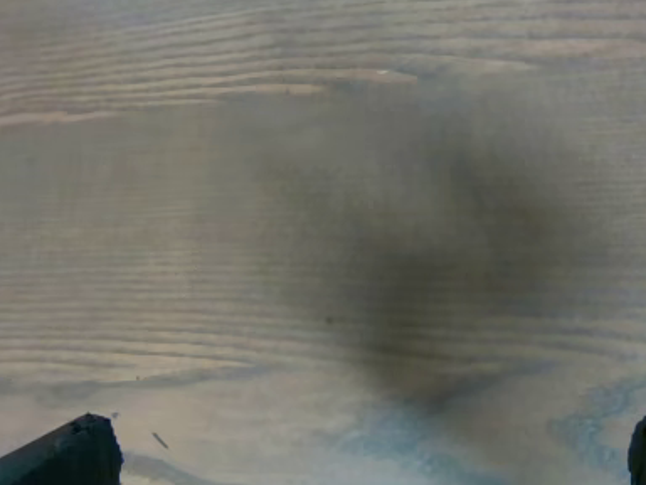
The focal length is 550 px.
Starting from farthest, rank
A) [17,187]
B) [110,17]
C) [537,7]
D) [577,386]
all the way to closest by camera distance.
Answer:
[110,17] > [17,187] > [537,7] > [577,386]

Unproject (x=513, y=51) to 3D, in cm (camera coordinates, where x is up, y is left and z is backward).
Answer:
(12.1, -12.2, -34.0)

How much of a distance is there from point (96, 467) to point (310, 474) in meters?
0.213

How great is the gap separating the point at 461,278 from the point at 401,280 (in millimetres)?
34

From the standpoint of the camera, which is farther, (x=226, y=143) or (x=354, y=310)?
(x=226, y=143)

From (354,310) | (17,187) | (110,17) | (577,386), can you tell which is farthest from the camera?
(110,17)

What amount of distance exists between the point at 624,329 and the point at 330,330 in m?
0.156

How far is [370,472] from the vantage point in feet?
0.912

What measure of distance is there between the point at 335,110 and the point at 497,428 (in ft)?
0.715

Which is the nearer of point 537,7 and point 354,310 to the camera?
point 354,310

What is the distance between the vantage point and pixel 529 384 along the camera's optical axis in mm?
271

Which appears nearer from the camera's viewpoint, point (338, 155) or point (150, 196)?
point (338, 155)

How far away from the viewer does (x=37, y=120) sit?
432mm

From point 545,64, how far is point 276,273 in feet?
0.689

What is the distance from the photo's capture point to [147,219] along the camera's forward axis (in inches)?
14.64

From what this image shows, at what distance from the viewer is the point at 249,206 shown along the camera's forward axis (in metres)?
0.354

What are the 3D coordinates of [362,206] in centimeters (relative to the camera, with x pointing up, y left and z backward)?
(2.2, -2.5, -33.2)

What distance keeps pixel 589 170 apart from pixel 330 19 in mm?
207

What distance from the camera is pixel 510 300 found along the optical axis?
0.943 ft

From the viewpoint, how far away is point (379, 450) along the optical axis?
0.280 meters

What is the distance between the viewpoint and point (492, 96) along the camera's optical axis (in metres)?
0.333

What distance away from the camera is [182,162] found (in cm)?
38.0

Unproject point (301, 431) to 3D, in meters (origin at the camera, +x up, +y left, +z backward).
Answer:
(-0.102, 0.011, -0.295)
